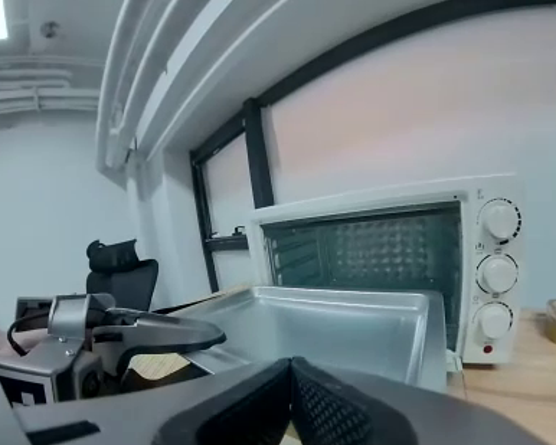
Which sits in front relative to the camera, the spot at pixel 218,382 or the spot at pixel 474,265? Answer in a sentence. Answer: It's the spot at pixel 218,382.
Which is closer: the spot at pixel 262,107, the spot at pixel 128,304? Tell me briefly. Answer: Should be the spot at pixel 128,304.
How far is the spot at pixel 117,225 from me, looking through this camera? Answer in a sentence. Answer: It's about 223.7 centimeters away.
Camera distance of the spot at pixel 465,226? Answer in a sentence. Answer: The spot at pixel 465,226 sits about 20.2 centimeters away.
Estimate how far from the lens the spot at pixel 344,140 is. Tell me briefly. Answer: Roughly 96.5 centimeters.
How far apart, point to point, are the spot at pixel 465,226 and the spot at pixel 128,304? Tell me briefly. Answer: ~134.2 centimeters
